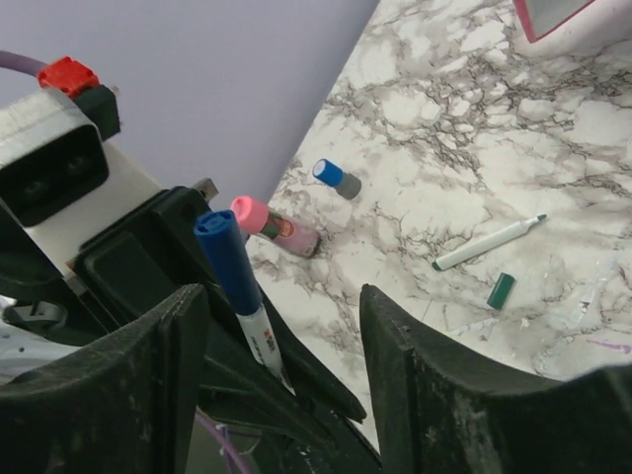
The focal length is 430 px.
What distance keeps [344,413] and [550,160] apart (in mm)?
333

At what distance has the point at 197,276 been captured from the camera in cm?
19.0

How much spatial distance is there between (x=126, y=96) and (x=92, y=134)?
0.54 metres

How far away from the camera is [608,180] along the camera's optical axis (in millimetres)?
354

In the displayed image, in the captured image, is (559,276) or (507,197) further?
(507,197)

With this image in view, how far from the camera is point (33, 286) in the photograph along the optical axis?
23.2 cm

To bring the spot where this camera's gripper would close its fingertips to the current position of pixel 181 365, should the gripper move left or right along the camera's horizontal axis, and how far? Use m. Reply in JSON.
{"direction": "left", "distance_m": 0.024}

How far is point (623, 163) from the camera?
1.151 feet

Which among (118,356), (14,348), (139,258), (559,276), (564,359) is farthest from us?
(14,348)

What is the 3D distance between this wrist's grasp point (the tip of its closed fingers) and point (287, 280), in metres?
0.47

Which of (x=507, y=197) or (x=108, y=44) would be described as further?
(x=108, y=44)

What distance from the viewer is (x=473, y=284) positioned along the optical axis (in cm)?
40.6

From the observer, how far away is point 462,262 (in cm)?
42.4

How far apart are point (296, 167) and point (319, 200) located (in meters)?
0.11

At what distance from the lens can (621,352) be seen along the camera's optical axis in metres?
0.30

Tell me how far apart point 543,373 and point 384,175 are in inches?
11.84

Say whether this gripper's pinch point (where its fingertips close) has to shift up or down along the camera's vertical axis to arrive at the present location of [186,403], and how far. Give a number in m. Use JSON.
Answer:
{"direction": "down", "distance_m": 0.026}

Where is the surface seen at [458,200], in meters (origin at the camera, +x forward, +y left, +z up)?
(0.455, -0.149, 0.038)

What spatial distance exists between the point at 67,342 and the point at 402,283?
321 mm

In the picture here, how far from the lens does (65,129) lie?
0.488 feet

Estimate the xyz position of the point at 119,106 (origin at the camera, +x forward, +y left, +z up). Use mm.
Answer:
(631, 295, 197)

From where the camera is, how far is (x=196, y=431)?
0.64 m

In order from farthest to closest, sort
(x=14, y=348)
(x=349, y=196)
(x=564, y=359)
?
(x=349, y=196)
(x=14, y=348)
(x=564, y=359)

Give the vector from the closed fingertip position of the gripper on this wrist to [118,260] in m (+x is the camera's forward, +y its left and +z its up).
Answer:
(0.018, 0.067, 0.011)

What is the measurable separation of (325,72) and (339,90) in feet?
0.30

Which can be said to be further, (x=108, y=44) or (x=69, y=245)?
(x=108, y=44)

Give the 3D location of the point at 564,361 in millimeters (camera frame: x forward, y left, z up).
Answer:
(328, -187, -94)
